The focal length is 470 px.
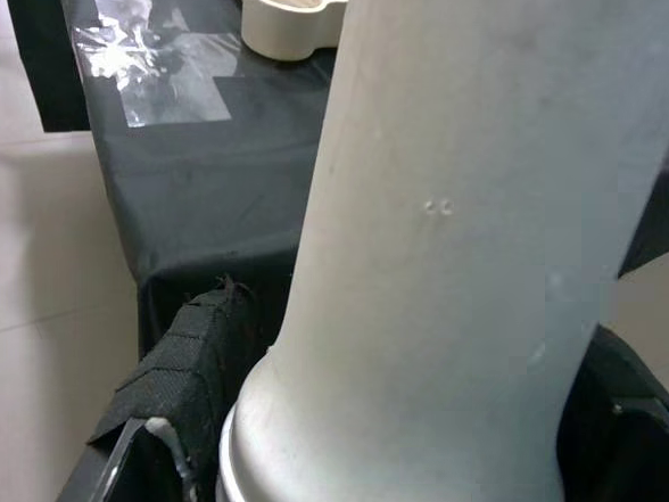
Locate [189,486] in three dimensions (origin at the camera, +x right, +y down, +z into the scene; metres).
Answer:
(-0.020, 0.032, 0.064)

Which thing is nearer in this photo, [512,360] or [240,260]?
[512,360]

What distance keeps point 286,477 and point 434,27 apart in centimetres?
5.8

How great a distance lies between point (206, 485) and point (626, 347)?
0.067m

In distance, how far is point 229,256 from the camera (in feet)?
0.599

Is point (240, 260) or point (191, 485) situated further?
point (240, 260)

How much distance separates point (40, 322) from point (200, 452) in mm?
999

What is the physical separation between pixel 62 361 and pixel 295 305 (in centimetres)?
95.7

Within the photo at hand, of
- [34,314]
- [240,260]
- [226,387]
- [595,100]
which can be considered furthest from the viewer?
[34,314]

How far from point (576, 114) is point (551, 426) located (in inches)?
1.62

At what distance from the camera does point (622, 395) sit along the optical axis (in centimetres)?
6.4

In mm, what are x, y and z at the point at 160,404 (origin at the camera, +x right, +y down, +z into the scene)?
(-23, 20, 60)

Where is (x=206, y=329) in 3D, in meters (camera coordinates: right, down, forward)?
(-0.021, 0.013, 0.075)

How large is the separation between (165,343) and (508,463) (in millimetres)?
52

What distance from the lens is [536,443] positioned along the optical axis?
0.206 ft

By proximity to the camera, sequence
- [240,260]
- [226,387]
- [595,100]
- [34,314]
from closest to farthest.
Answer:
[595,100]
[226,387]
[240,260]
[34,314]

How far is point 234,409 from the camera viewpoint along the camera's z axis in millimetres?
71

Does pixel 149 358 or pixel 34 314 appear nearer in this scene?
pixel 149 358

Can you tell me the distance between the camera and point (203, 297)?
0.086m

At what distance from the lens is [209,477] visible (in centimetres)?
6.8

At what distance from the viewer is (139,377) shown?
0.213ft

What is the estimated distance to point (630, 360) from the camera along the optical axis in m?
0.070

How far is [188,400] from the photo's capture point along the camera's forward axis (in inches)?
2.49
